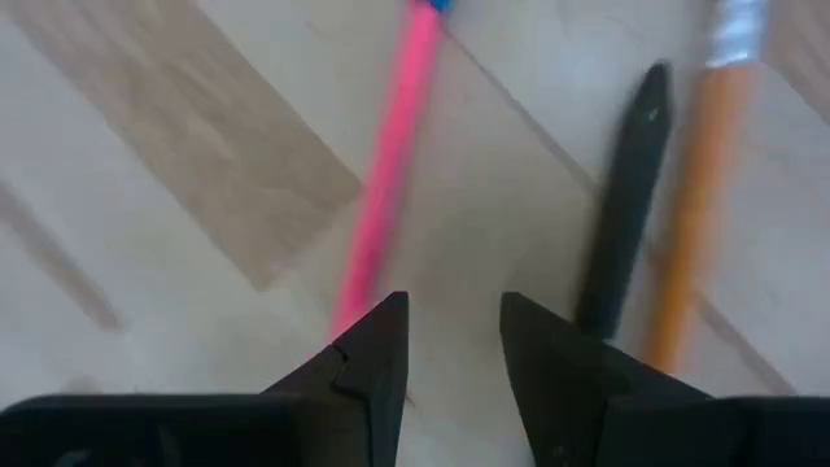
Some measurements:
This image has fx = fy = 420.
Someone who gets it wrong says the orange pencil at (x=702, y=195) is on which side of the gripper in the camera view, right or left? Left.
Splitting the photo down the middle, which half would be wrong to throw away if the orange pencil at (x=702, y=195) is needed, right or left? Right.
